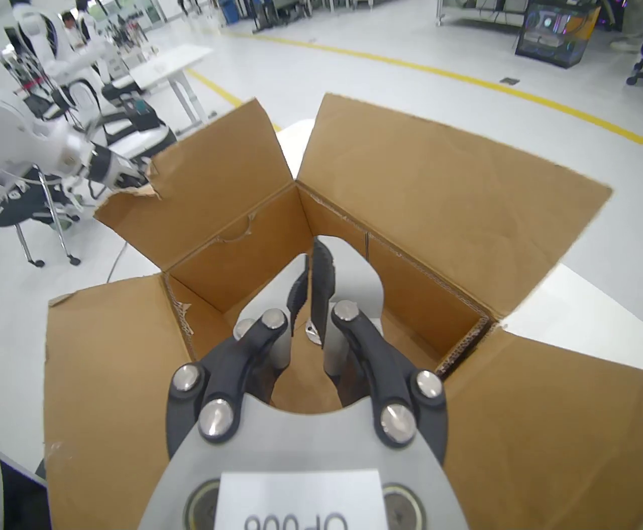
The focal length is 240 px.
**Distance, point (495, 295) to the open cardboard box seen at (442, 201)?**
0.09 meters

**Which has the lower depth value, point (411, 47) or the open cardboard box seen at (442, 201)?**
the open cardboard box seen at (442, 201)

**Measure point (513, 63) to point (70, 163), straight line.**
2.87 meters

